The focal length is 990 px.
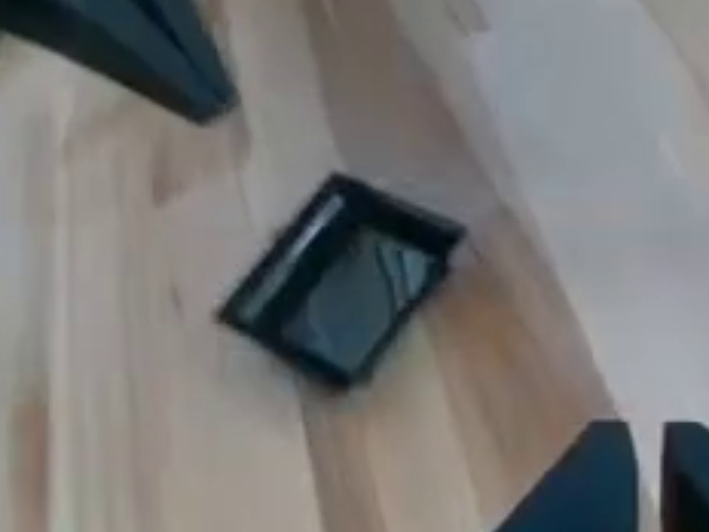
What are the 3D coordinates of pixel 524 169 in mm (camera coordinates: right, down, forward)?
(56, -32, 321)

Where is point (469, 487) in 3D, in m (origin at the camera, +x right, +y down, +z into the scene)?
(0.031, 0.060, 0.266)

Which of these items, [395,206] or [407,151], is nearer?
[395,206]

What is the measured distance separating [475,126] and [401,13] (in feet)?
0.257

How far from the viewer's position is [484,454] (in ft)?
0.884

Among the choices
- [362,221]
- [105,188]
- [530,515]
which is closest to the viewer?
[530,515]

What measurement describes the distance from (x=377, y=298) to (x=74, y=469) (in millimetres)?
112

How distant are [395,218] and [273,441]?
7.9 centimetres

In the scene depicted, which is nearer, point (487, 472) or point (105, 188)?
point (487, 472)

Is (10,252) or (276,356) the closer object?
(276,356)

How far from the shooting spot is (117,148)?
431mm

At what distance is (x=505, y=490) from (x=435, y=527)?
0.021m

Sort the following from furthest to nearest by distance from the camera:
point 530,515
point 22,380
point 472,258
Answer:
point 22,380, point 472,258, point 530,515

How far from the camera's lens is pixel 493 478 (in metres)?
0.264

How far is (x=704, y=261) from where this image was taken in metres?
0.269

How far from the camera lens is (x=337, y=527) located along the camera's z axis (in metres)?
0.279

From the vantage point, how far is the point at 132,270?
0.381 metres

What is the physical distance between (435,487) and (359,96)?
167 millimetres

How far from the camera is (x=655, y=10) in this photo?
336 millimetres

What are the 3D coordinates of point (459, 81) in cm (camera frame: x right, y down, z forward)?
(3.9, -6.7, 36.1)

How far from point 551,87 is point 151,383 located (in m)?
0.166

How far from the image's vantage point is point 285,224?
359 mm

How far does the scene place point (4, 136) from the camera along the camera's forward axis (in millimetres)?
473
